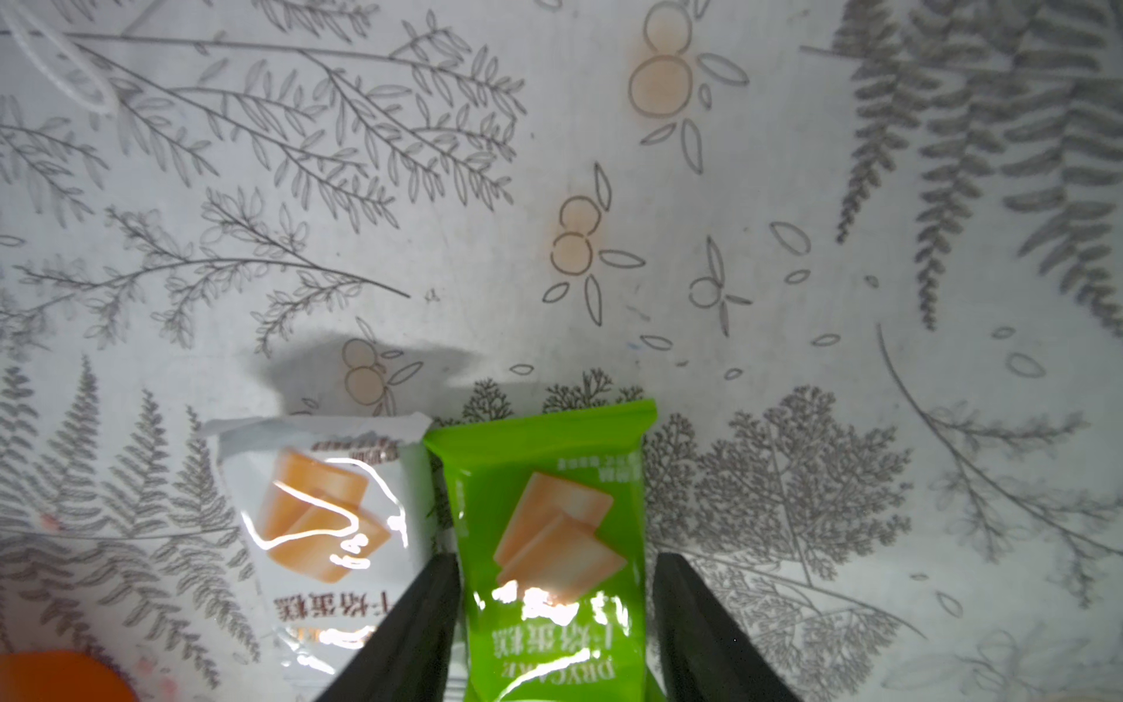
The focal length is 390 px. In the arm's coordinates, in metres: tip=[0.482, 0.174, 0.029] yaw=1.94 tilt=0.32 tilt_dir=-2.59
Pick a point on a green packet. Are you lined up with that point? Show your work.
Green packet: pixel (544, 478)
Where the gripper would land: (558, 575)
Offset right in the image ≈ -0.003 m
Offset up in the image ≈ 0.027 m
Image right, in the arm's axes = (cos(yaw), sin(yaw)) = (cos(1.94), sin(1.94)) = (-0.361, 0.933)
Image up, in the arm's axes = (-sin(yaw), cos(yaw)) = (-0.933, -0.361)
Move = offset right × image right + offset up × image up = -0.003 × (-0.361, 0.933) + 0.027 × (-0.933, -0.361) = (-0.024, -0.013) m
New position = tip + move = (0.482, 0.174) + (-0.024, -0.013) = (0.458, 0.161) m
Distance to move = √((-0.024)² + (-0.013)²) = 0.027 m
Lined up (within 0.02 m)? 0.027 ≥ 0.02, so no
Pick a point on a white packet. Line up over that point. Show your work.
White packet: pixel (329, 481)
Where the gripper would land: (558, 575)
Offset right in the image ≈ -0.050 m
Offset up in the image ≈ 0.025 m
Image right, in the arm's axes = (cos(yaw), sin(yaw)) = (cos(1.94), sin(1.94)) = (-0.361, 0.933)
Image up, in the arm's axes = (-sin(yaw), cos(yaw)) = (-0.933, -0.361)
Move = offset right × image right + offset up × image up = -0.050 × (-0.361, 0.933) + 0.025 × (-0.933, -0.361) = (-0.005, -0.056) m
New position = tip + move = (0.482, 0.174) + (-0.005, -0.056) = (0.477, 0.118) m
Distance to move = √((-0.005)² + (-0.056)²) = 0.056 m
Lined up before moving (within 0.02 m)? 0.056 ≥ 0.02, so no
